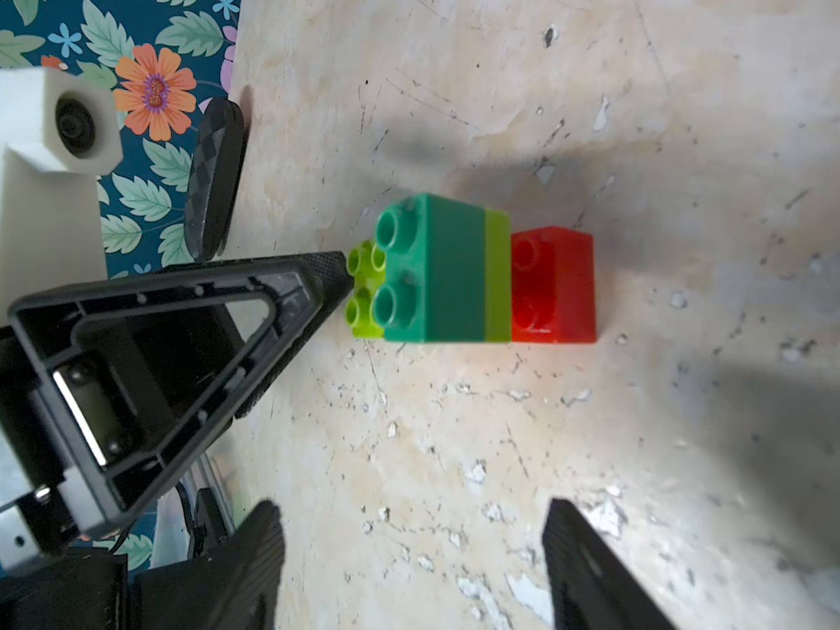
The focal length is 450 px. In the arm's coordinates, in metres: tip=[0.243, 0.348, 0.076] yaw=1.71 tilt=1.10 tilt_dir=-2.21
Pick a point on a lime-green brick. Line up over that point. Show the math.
Lime-green brick: pixel (497, 220)
Going straight down, the gripper lands at: (584, 483)
Error right in the picture ≈ 0.007 m (measured in the arm's xy plane; from this camera angle, the point appears left of the landing spot)
Error up in the picture ≈ 0.065 m
Picture right, in the arm's axes = (cos(yaw), sin(yaw)) = (cos(1.71), sin(1.71)) = (-0.139, 0.990)
Picture up, in the arm's axes = (-sin(yaw), cos(yaw)) = (-0.990, -0.139)
Move = error right × picture right + error up × picture up = 0.007 × (-0.139, 0.990) + 0.065 × (-0.990, -0.139) = (-0.065, -0.002) m
Target = tip + move = (0.243, 0.348) + (-0.065, -0.002) = (0.178, 0.346) m
Distance to move = √((-0.065)² + (-0.002)²) = 0.065 m
Lined up before the move (within 0.02 m)? 0.065 ≥ 0.02, so no
